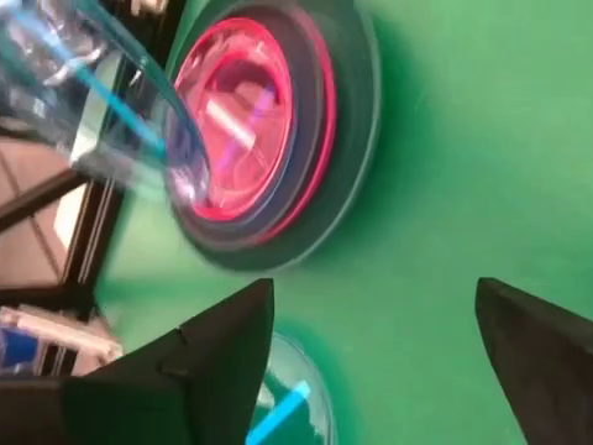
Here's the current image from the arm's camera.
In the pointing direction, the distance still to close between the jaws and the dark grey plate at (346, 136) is 182 millimetres.
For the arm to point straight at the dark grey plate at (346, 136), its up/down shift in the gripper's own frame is 16 millimetres up.
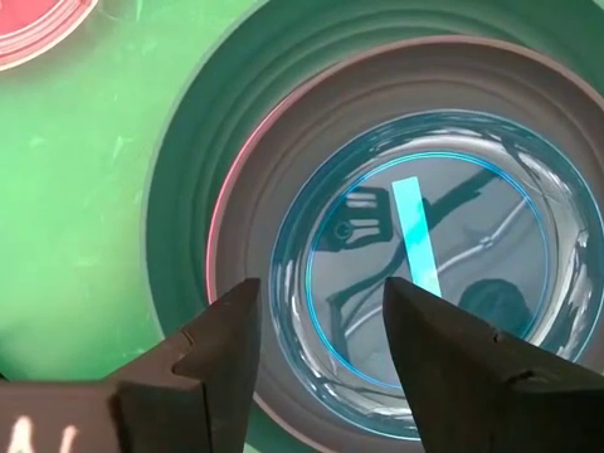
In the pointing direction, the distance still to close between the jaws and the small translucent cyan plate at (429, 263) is 70 millimetres.
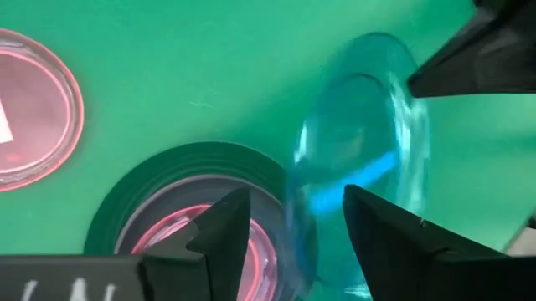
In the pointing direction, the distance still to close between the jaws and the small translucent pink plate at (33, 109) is 171 millimetres.
